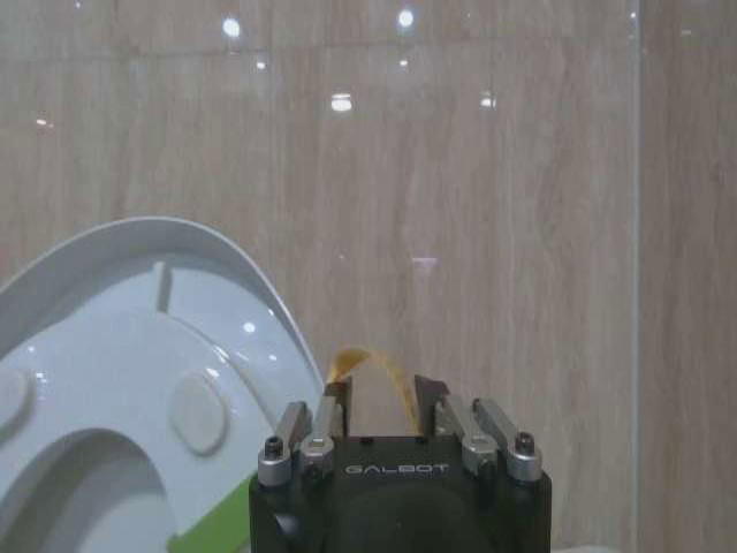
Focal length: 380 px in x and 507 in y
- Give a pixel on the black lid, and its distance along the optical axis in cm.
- I don't see any black lid in this image.
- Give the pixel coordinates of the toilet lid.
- (104,312)
